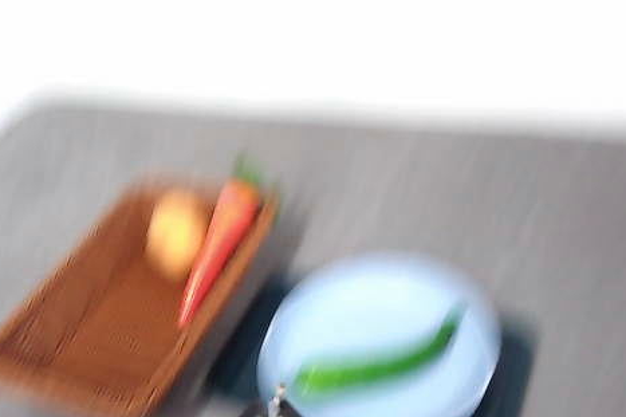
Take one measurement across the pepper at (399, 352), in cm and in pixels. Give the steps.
Real span ≈ 14.7 cm
Opposite edges: (299, 390), (454, 332)
Apparent span = √((454 − 299)² + (390 − 332)²) = 165 px
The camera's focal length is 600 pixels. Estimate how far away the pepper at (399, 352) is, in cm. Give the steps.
Distance from the camera = focal length × real span ÷ apparent span = 600 × 14.7 ÷ 165 = 53.5 cm
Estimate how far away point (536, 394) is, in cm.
48.9
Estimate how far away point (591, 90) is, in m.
0.69
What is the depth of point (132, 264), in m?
0.67
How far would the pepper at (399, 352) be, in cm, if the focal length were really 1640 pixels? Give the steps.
Distance from the camera = focal length × real span ÷ apparent span = 1640 × 14.7 ÷ 165 = 146.1 cm
